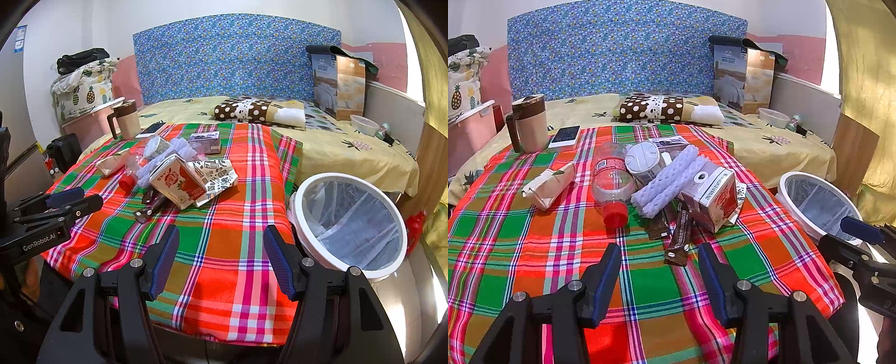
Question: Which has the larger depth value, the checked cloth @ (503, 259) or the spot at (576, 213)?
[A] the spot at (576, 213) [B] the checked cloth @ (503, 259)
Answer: [A]

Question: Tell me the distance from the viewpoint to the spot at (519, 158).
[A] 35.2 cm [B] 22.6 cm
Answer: [A]

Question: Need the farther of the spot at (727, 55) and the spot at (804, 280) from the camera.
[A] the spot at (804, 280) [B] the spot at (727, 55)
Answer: [B]

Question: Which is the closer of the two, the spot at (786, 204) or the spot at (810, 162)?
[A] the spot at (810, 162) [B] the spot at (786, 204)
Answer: [B]

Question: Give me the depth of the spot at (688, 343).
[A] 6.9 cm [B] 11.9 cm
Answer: [B]

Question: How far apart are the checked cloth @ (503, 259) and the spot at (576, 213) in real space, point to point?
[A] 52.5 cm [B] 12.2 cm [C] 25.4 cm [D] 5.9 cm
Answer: [B]

